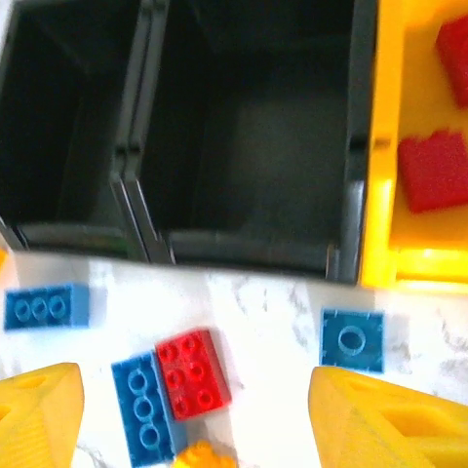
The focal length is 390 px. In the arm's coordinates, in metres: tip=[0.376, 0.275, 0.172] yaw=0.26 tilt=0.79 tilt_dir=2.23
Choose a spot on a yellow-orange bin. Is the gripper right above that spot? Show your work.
Yellow-orange bin: pixel (448, 251)
Going straight down, the gripper lands at: (290, 364)
Error right in the image ≈ 0.081 m
Error up in the image ≈ 0.051 m
Image right, in the arm's axes = (cos(yaw), sin(yaw)) = (cos(0.26), sin(0.26)) = (0.966, 0.257)
Image up, in the arm's axes = (-sin(yaw), cos(yaw)) = (-0.257, 0.966)
Move = error right · image right + error up · image up = 0.081 · (0.966, 0.257) + 0.051 · (-0.257, 0.966) = (0.065, 0.070) m
Goal = tip + move = (0.376, 0.275) + (0.065, 0.070) = (0.441, 0.345) m
Length of the move = √(0.065² + 0.070²) = 0.096 m
Lined up (within 0.02 m)? 0.096 ≥ 0.02, so no
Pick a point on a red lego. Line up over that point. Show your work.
Red lego: pixel (192, 374)
Going straight down, the gripper lands at: (290, 364)
Error right in the image ≈ -0.054 m
Error up in the image ≈ -0.006 m
Image right, in the arm's axes = (cos(yaw), sin(yaw)) = (cos(0.26), sin(0.26)) = (0.966, 0.257)
Image up, in the arm's axes = (-sin(yaw), cos(yaw)) = (-0.257, 0.966)
Move = error right · image right + error up · image up = -0.054 · (0.966, 0.257) + (-0.006) · (-0.257, 0.966) = (-0.051, -0.020) m
Goal = tip + move = (0.376, 0.275) + (-0.051, -0.020) = (0.325, 0.255) m
Length of the move = √((-0.051)² + (-0.020)²) = 0.055 m
Already lined up (within 0.02 m)? 0.055 ≥ 0.02, so no
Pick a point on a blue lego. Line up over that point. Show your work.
Blue lego: pixel (351, 340)
Going straight down, the gripper lands at: (290, 364)
Error right in the image ≈ 0.036 m
Error up in the image ≈ 0.013 m
Image right, in the arm's axes = (cos(yaw), sin(yaw)) = (cos(0.26), sin(0.26)) = (0.966, 0.257)
Image up, in the arm's axes = (-sin(yaw), cos(yaw)) = (-0.257, 0.966)
Move = error right · image right + error up · image up = 0.036 · (0.966, 0.257) + 0.013 · (-0.257, 0.966) = (0.031, 0.022) m
Goal = tip + move = (0.376, 0.275) + (0.031, 0.022) = (0.407, 0.297) m
Length of the move = √(0.031² + 0.022²) = 0.038 m
Already lined up (within 0.02 m)? 0.038 ≥ 0.02, so no
